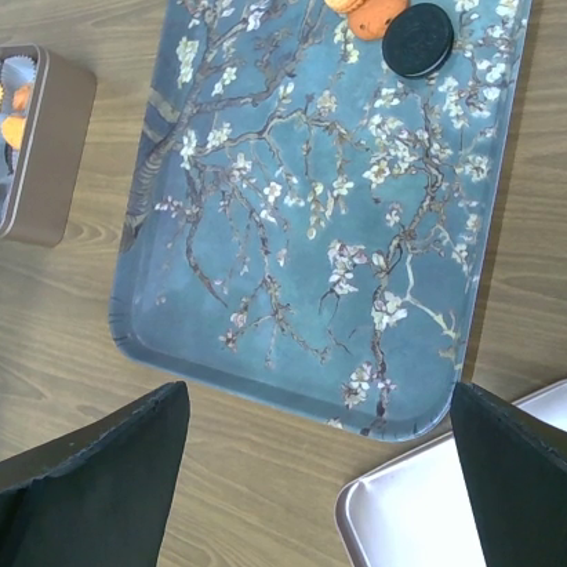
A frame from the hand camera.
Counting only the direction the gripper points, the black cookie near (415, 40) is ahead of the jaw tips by 0.270 metres.
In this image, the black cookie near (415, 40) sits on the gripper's right.
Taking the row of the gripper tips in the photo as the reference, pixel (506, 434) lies below it.
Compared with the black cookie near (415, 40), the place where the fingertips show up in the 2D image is lower.
